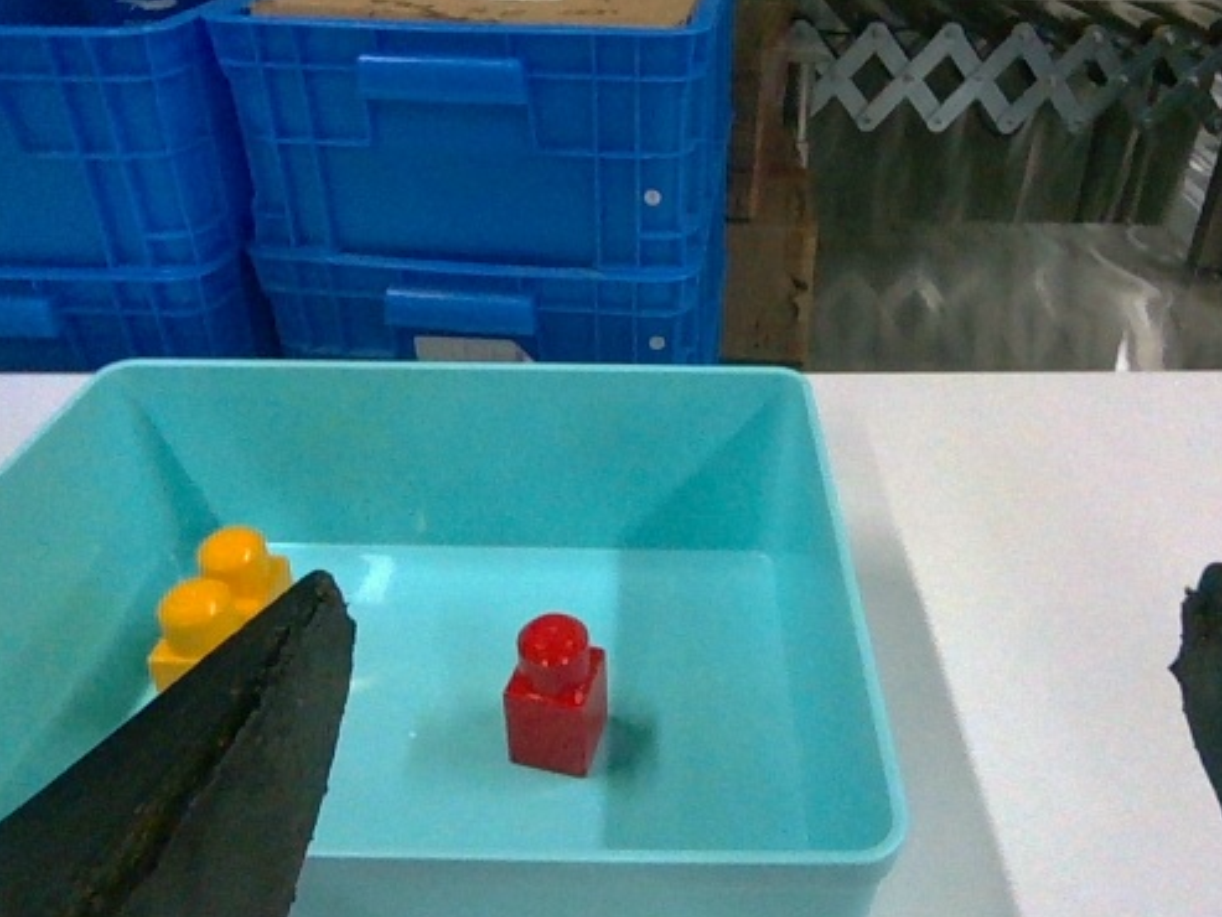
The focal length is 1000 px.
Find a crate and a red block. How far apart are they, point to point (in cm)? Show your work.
Crate: pixel (204, 444), depth ~ 45.7 cm
Red block: pixel (556, 697), depth ~ 35.5 cm
Gap across the image ~ 19.0 cm
Depth gap = 45.7 - 35.5 = 10.2 cm
Straight-line distance = sqrt(gap across the image**2 + depth gap**2) = sqrt(19.0**2 + 10.2**2) = 21.6 cm
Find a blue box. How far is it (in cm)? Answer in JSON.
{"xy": [28, 135], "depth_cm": 61.3}
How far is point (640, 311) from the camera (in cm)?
67.2
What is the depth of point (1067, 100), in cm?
152.5
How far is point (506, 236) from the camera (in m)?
0.663
